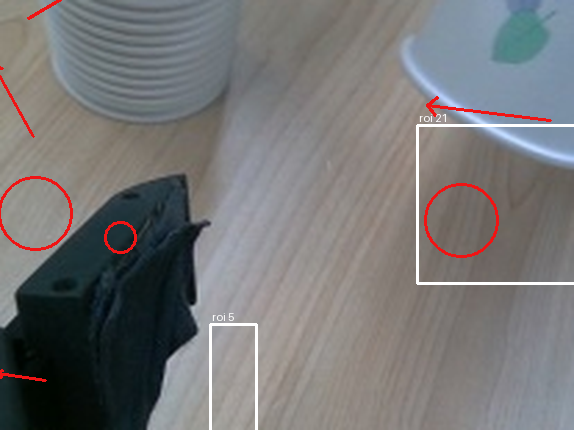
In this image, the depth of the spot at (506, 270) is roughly 23.9 centimeters.
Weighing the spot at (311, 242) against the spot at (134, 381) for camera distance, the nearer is the spot at (134, 381).
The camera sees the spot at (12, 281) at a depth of 20.5 centimeters.
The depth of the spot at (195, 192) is 23.3 centimeters.
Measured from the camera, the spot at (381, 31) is 29.7 centimeters away.
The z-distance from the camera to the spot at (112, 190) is 22.8 centimeters.
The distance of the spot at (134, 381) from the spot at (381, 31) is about 25.1 centimeters.
